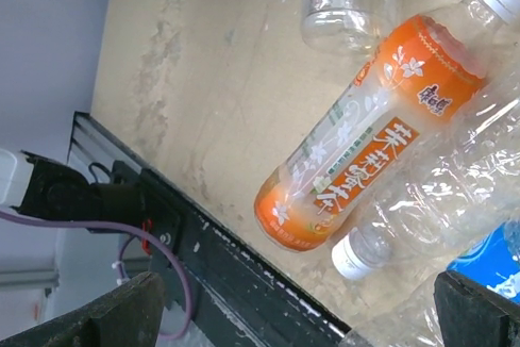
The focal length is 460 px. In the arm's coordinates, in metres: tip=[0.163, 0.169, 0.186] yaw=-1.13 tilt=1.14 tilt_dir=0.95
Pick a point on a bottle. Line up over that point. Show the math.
Bottle: pixel (402, 98)
Spot straight below the gripper: (474, 263)
Gap right in the image ≈ -0.038 m
Gap up in the image ≈ 0.091 m
Image right, in the arm's axes = (cos(yaw), sin(yaw)) = (cos(-1.13), sin(-1.13)) = (0.427, -0.904)
Image up, in the arm's axes = (-sin(yaw), cos(yaw)) = (0.904, 0.427)
Move = gap right × image right + gap up × image up = -0.038 × (0.427, -0.904) + 0.091 × (0.904, 0.427) = (0.066, 0.073) m
Goal = tip + move = (0.163, 0.169) + (0.066, 0.073) = (0.229, 0.242) m
Length of the move = √(0.066² + 0.073²) = 0.098 m
Lined up to begin with (within 0.02 m)? 0.098 ≥ 0.02, so no
